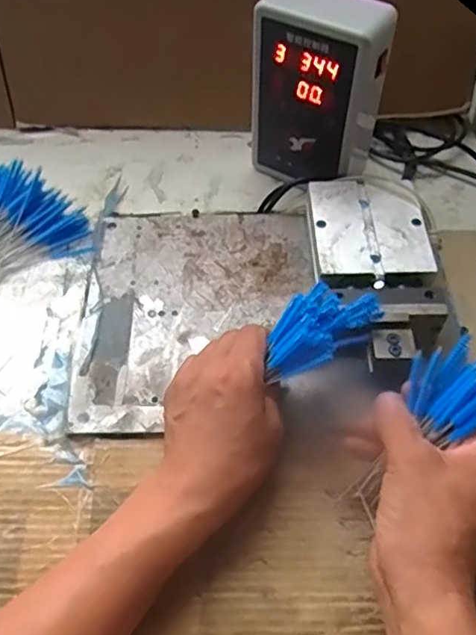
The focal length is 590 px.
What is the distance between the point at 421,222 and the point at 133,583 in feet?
1.205

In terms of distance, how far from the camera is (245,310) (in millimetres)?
512

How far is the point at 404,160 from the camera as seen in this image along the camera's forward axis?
0.629m

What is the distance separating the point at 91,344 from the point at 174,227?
148mm

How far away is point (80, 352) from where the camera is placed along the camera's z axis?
0.490m

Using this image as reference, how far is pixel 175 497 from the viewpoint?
0.372 meters

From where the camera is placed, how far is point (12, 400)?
0.473 meters

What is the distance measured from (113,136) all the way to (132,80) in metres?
0.066

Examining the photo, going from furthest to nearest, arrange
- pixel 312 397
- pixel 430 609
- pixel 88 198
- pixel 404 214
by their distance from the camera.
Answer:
pixel 88 198, pixel 404 214, pixel 312 397, pixel 430 609

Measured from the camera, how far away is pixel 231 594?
0.388 m

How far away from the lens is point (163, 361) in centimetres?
48.2

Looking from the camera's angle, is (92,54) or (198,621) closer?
(198,621)

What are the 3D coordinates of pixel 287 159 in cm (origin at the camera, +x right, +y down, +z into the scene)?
(5.0, -16.1, 59.7)

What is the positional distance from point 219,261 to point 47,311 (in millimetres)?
162

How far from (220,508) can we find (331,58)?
0.365 meters

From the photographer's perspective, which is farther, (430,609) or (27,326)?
(27,326)

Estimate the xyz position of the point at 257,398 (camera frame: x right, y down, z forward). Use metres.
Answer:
(0.013, 0.053, 0.389)

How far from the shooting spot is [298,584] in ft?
1.290

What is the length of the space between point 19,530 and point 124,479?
7.8 cm

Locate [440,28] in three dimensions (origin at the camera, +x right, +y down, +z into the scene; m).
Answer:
(0.214, -0.306, 0.621)

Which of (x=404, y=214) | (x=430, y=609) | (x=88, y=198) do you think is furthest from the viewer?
(x=88, y=198)

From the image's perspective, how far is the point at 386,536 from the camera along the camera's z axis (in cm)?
33.1

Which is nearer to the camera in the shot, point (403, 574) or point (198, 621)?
point (403, 574)
